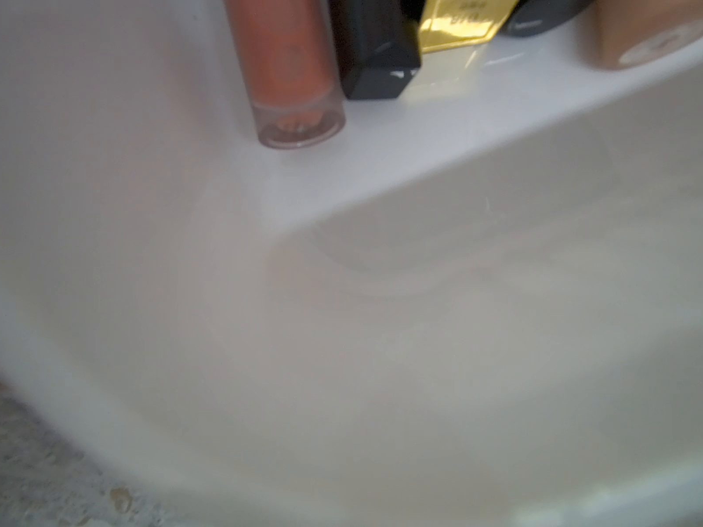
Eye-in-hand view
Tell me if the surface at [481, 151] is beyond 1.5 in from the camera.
yep
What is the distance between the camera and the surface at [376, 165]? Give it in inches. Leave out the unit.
3.4
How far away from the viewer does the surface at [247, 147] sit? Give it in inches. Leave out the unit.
3.4
